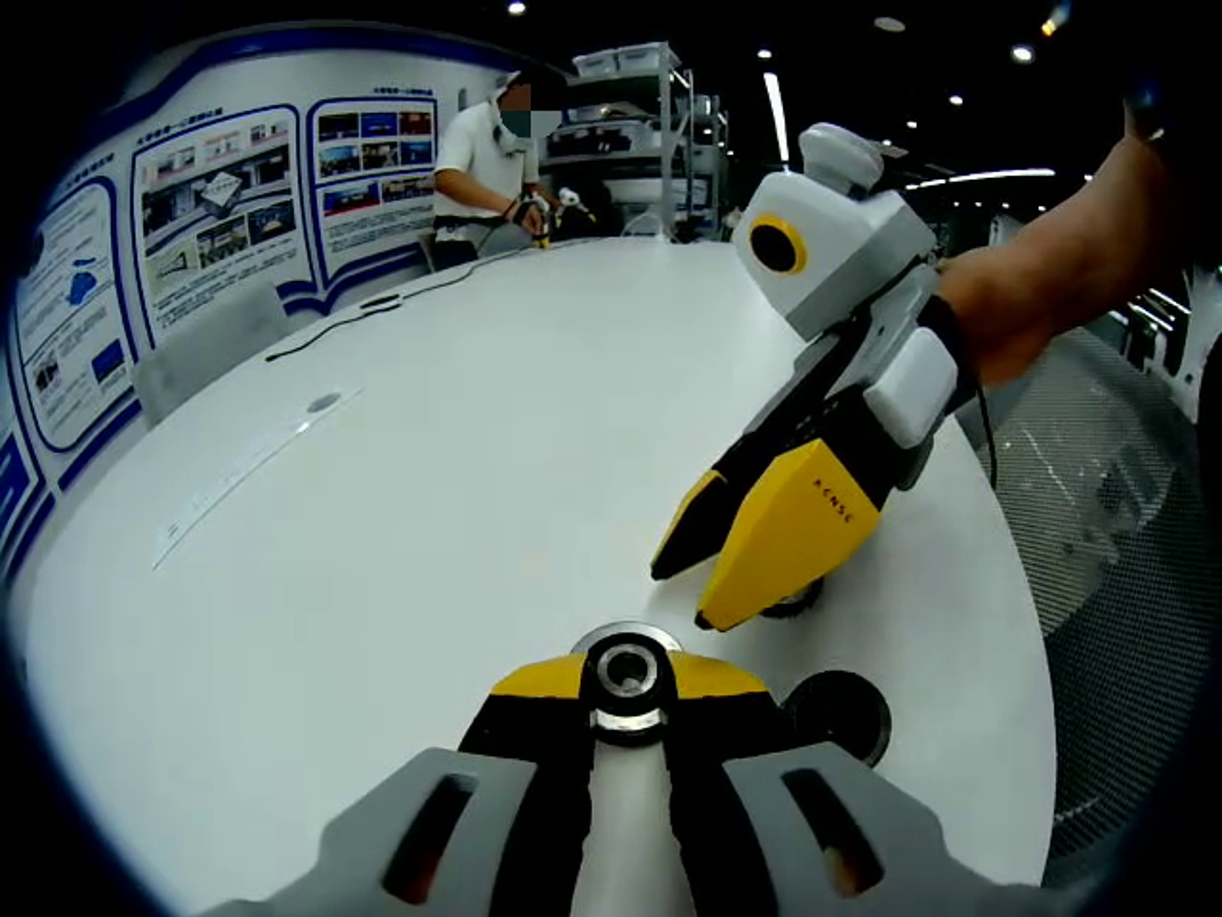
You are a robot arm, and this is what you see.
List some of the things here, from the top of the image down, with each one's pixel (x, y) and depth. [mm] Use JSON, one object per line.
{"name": "white storage bin", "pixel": [640, 136], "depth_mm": 1771}
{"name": "white storage bin", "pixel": [705, 155], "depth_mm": 2458}
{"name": "white storage bin", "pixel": [636, 190], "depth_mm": 2103}
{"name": "silver metal ring", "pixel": [665, 639], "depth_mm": 130}
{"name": "silver metal ring", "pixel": [627, 688], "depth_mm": 114}
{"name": "silver metal ring", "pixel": [652, 719], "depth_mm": 107}

